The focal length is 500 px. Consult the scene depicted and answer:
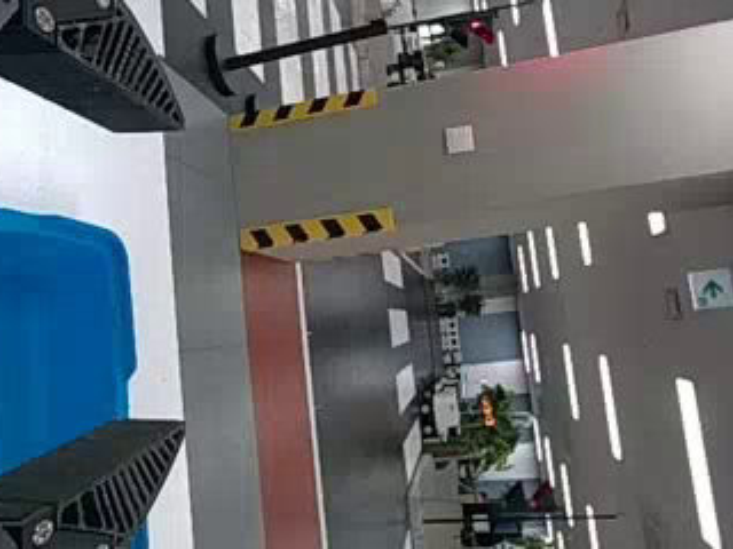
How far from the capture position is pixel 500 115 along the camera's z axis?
2.336 m

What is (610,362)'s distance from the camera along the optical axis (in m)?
5.973

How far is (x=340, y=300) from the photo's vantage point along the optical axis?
459.4 centimetres

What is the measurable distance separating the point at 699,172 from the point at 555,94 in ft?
2.320

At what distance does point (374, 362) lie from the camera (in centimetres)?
566.9

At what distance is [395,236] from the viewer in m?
2.678

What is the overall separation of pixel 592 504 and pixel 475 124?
24.825 feet

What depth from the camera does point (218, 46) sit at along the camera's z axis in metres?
2.613

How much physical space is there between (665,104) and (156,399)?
2431 mm

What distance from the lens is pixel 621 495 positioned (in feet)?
19.964

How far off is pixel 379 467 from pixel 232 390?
3.355 metres

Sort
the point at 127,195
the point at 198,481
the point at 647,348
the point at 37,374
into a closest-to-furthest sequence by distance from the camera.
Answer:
the point at 37,374
the point at 127,195
the point at 198,481
the point at 647,348

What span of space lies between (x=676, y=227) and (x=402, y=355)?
474.6 centimetres

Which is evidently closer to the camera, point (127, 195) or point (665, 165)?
point (127, 195)

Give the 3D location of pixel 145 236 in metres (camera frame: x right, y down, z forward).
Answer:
(-0.255, -0.044, 0.574)

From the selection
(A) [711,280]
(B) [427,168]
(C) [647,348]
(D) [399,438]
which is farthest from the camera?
(D) [399,438]

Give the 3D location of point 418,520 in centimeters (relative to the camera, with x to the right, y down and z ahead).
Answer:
(68.4, 327.2, 658.8)

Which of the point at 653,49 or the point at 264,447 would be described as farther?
the point at 264,447

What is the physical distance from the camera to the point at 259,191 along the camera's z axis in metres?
2.554

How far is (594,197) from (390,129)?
1.023m

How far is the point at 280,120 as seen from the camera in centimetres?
257.3

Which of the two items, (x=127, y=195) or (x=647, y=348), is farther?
(x=647, y=348)

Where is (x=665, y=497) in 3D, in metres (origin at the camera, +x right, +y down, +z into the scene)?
(2.797, 2.092, 4.617)
